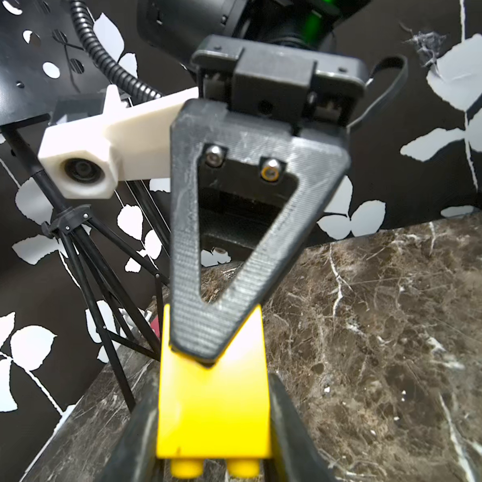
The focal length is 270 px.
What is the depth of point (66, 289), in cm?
60.5
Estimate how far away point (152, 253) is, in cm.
83.6
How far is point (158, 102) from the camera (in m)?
0.126
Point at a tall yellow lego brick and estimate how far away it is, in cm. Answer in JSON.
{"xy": [215, 400], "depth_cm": 7.6}
